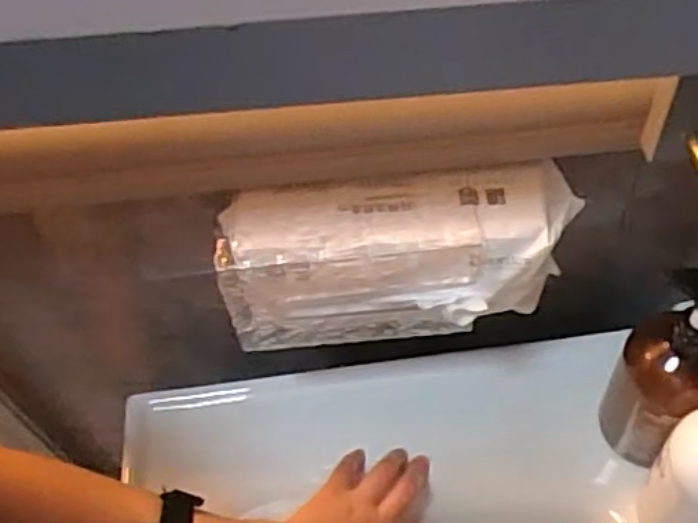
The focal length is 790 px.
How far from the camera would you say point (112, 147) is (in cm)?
48.6

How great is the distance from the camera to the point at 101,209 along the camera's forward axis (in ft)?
1.904

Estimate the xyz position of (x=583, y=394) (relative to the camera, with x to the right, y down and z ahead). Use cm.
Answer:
(19.4, 11.0, 64.6)

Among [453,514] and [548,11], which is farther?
[453,514]

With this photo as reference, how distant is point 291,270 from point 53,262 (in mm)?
233

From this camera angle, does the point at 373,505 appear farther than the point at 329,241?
Yes

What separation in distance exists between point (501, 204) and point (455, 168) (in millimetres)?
39

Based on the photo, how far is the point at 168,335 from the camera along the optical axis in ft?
2.402

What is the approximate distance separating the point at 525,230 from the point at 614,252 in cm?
19.4

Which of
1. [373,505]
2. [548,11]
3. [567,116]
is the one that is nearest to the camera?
[548,11]

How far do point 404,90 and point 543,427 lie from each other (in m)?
0.378

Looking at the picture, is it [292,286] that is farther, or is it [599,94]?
[292,286]

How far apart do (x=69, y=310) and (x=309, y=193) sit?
0.280 meters

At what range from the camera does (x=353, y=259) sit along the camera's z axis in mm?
502

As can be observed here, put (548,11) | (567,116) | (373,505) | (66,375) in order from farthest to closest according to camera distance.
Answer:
(66,375), (373,505), (567,116), (548,11)

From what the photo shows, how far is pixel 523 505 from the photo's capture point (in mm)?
614

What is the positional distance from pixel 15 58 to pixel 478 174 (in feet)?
0.955

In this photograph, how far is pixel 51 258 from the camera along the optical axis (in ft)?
2.046

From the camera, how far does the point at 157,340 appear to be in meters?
0.736

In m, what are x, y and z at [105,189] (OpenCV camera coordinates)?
(-0.156, -0.046, 0.514)

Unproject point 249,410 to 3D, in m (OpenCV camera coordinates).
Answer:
(-0.083, 0.125, 0.666)

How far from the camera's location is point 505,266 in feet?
1.692

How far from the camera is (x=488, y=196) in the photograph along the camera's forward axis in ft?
1.702
